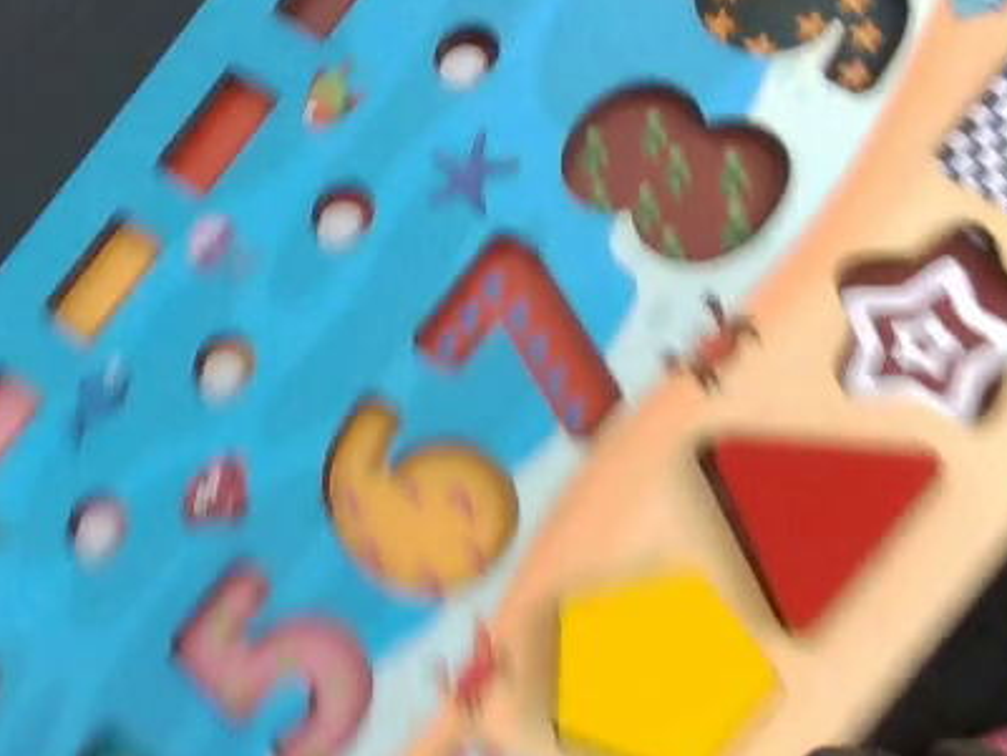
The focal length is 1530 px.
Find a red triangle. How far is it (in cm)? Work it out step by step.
Pixel: (811, 507)
Edge pixels: (741, 545), (928, 451)
Size in the image = sqrt((928 - 741)**2 + (545 - 451)**2) = 209 px
Real size ~ 3.3 cm
Depth = focal length * real size / size in the image = 1530 * 3.3 / 209 = 24.2 cm
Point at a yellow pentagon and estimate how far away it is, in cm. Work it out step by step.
Pixel: (665, 676)
Edge pixels: (557, 679), (776, 679)
Size in the image = 776 - 557 = 219 px
Real size ~ 3.5 cm
Depth = focal length * real size / size in the image = 1530 * 3.5 / 219 = 24.5 cm
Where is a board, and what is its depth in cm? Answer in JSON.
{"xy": [293, 595], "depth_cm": 27.3}
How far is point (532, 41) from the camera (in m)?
0.292
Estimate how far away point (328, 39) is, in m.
0.305
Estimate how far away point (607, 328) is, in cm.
27.0
